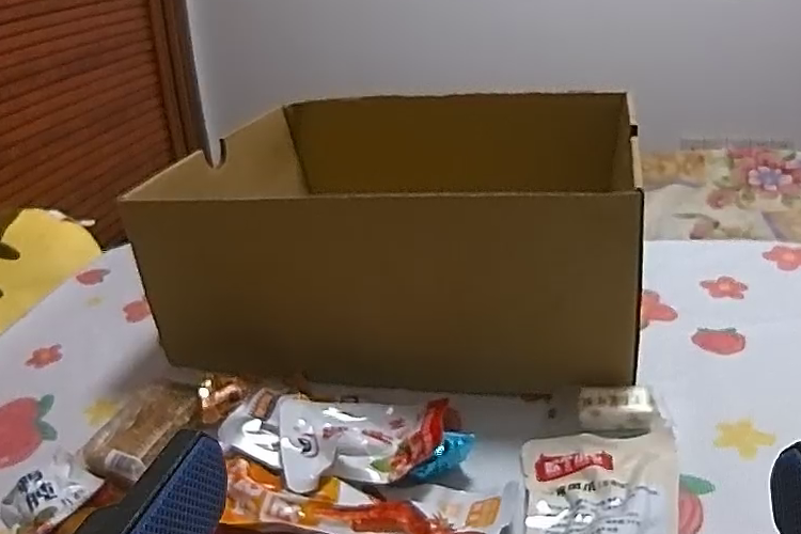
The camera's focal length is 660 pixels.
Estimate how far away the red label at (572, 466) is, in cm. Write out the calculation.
True size ≈ 3.8 cm
Endpoints: (534, 469), (613, 464)
Size in pixels = √((613 - 534)² + (469 - 464)²) = 79 px
Depth = focal length × true size / size in pixels = 660 × 3.8 / 79 = 31.7 cm
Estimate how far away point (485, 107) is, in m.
0.525
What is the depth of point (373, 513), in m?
0.264
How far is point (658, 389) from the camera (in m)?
0.358
